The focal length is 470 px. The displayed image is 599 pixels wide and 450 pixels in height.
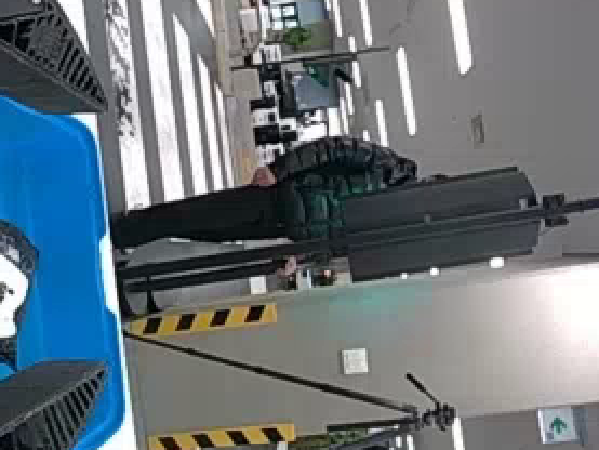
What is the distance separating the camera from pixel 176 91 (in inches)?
163.37

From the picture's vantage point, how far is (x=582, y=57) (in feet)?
9.540

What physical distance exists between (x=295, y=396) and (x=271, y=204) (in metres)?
1.021

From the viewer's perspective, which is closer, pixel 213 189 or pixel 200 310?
pixel 200 310

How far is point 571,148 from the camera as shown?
122.00 inches

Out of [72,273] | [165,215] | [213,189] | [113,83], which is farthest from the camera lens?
[213,189]

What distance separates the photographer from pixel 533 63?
3478 millimetres

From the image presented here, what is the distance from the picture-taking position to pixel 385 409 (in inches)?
95.09

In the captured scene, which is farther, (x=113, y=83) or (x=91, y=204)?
(x=113, y=83)

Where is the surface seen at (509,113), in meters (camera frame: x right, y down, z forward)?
(1.703, -0.908, 3.925)

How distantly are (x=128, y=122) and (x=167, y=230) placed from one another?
900mm

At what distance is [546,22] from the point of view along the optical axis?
3.274 metres

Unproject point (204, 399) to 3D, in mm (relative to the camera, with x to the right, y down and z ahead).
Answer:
(-514, 936, 2477)

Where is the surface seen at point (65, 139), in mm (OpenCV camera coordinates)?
(-244, -89, 478)

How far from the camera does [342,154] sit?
94.77 inches

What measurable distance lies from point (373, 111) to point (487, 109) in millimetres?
3871

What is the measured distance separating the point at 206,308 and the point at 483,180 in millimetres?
1568

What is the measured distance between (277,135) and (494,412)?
637.3cm

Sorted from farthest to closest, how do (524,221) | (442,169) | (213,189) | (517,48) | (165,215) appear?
(442,169) → (213,189) → (517,48) → (165,215) → (524,221)

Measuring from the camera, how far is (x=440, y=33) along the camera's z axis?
17.622ft

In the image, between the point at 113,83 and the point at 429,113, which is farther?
the point at 429,113

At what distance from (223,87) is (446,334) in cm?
531.1

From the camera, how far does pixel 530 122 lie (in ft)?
11.788
